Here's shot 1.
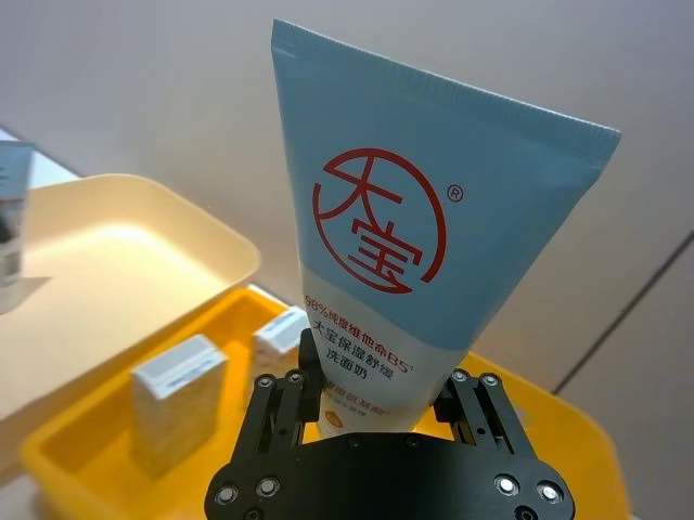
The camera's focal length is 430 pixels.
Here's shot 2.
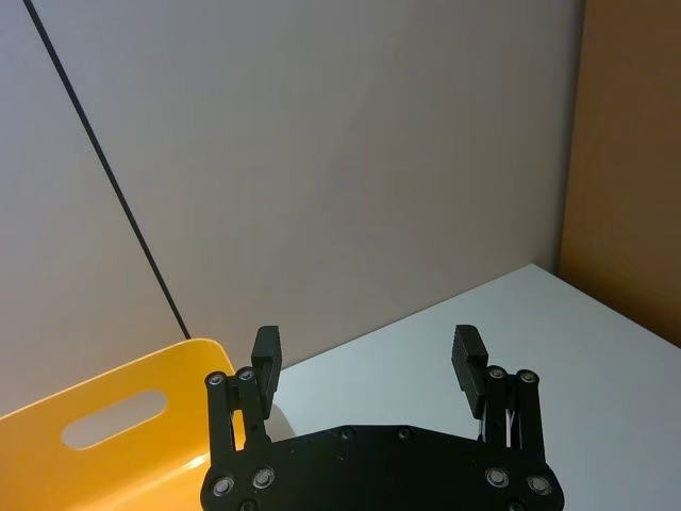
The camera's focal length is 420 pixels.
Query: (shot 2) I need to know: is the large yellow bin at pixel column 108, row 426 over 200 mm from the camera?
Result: Yes
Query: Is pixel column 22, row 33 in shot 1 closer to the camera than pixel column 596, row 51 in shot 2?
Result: No
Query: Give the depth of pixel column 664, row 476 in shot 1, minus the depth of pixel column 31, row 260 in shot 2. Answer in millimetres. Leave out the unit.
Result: 120
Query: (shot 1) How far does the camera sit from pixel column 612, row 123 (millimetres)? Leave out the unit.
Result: 349
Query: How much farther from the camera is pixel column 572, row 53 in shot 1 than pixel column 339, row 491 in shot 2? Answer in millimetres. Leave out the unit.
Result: 235
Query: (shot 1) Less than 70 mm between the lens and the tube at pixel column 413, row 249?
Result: No
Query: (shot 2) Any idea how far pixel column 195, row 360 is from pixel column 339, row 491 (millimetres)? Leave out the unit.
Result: 273
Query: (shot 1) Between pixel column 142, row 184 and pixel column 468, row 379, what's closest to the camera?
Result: pixel column 468, row 379
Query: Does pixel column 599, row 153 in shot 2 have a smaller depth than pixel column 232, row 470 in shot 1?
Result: No
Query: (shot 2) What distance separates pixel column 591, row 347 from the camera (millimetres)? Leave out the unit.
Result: 423
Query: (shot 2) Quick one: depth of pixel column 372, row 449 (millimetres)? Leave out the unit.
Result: 117
